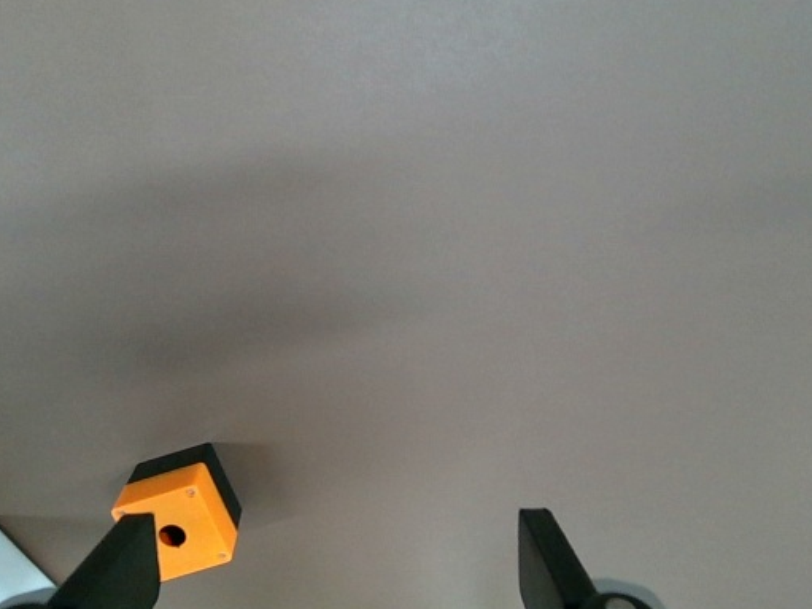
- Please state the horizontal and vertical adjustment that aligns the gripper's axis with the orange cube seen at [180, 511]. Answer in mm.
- left by 143 mm; down by 145 mm
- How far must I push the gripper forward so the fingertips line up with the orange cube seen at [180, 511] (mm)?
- 305 mm
